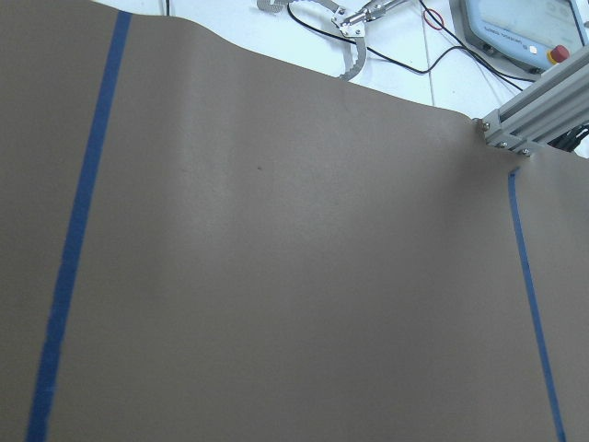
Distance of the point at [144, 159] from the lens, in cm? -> 31.0 cm
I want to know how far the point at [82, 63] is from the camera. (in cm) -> 31.8 cm
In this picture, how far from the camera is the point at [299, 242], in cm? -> 33.4 cm
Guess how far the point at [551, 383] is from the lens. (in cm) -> 37.8 cm
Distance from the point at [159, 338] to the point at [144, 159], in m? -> 0.127 m
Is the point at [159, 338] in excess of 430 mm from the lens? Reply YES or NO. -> NO
